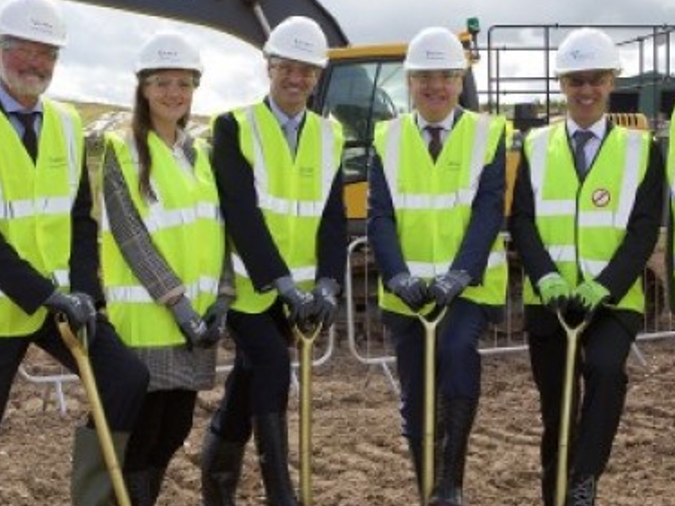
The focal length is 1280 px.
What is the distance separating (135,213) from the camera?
470 cm

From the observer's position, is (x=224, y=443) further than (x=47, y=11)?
Yes

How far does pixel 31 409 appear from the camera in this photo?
802 centimetres

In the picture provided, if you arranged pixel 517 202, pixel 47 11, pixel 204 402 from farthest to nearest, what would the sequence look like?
pixel 204 402 → pixel 517 202 → pixel 47 11

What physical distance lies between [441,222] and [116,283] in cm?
131

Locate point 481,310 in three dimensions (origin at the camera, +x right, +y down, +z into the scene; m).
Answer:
(0.57, 0.23, 5.10)

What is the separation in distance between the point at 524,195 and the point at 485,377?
13.7ft

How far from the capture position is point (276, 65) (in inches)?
194

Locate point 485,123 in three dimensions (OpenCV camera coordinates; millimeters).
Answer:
(592, -520, 5157)

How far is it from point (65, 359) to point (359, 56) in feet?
19.0

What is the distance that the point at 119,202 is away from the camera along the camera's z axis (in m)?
4.72

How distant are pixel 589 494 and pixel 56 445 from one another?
336cm

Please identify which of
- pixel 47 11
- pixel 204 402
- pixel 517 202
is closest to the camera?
pixel 47 11

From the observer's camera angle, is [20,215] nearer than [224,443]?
Yes

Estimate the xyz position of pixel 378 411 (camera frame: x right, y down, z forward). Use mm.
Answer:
(263, 1007, 8111)

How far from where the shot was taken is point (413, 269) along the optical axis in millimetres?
5129

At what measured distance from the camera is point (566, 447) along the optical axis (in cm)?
499

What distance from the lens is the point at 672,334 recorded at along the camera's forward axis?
10.3 meters

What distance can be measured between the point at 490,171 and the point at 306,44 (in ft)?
2.96

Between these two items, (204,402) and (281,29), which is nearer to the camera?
(281,29)

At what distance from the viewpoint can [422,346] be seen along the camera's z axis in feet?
16.6

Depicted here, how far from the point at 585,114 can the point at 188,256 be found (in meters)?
1.67

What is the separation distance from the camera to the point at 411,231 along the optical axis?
5132 mm
